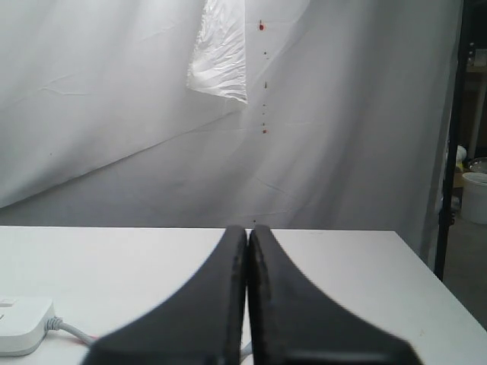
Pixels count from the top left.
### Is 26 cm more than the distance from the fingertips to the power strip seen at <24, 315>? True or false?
False

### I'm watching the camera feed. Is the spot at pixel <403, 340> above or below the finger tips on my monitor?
Below

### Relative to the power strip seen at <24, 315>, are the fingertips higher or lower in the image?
Higher

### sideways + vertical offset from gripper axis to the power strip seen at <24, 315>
23.5 cm to the left, then 21.9 cm down

